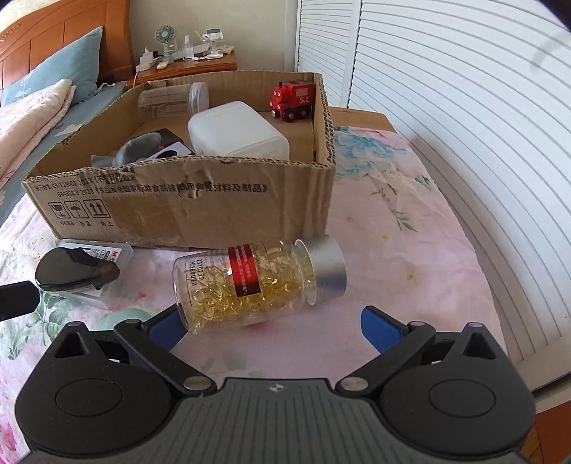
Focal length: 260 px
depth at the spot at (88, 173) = 13.8 cm.
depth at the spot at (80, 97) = 75.4 cm.
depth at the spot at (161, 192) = 14.9 cm.
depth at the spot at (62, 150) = 18.5 cm.
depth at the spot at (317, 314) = 16.5 cm.
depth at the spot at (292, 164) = 13.2 cm.
